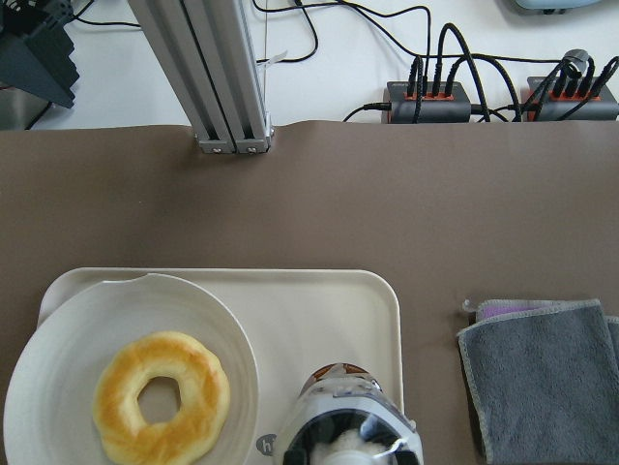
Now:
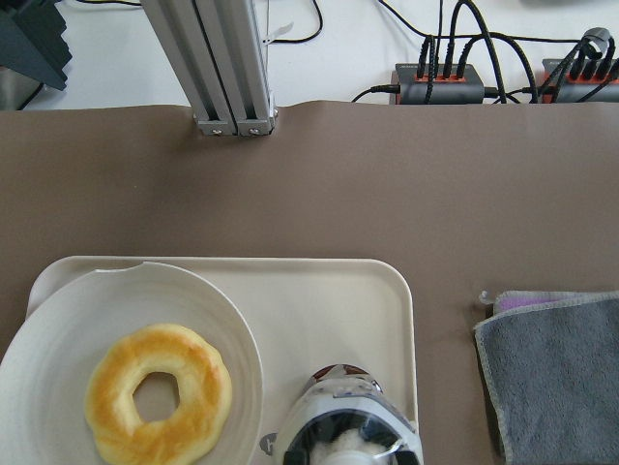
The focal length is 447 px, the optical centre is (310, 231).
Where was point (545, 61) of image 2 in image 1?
[529, 79]
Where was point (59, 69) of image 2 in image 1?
[67, 88]
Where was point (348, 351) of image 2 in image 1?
[340, 356]
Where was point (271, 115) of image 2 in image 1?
[267, 135]
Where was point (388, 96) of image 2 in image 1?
[380, 113]
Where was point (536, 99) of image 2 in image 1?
[519, 116]
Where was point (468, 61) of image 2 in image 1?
[456, 79]
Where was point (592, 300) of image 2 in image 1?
[569, 308]
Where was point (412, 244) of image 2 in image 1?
[400, 256]
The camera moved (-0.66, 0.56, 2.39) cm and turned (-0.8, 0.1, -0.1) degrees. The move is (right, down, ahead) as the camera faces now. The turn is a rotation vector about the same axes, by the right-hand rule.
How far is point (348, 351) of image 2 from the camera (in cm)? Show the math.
Same point in image 1: (340, 356)
Lens distortion: small
Corrected for the turn = (340, 356) rotated by (0.8, -0.1, 0.1) degrees = (339, 349)
Shift in x = 339 - 348 = -9 px, too small to triangulate
Depth ≈ 35.3 cm
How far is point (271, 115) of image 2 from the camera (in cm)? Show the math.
Same point in image 1: (267, 135)
Lens distortion: small
Corrected for the turn = (267, 135) rotated by (0.8, -0.1, 0.1) degrees = (266, 128)
Shift in y = 128 - 115 = 13 px
Pixels from centre = 128 - 231 = -103 px
Depth = (focal length * move down - pixels from centre * move ahead) / shift = (447 * 0.56 - (-103) * 2.39) / 13 = (250.32 - (-246.17)) / 13 = 496.49 / 13 = 38.2 cm
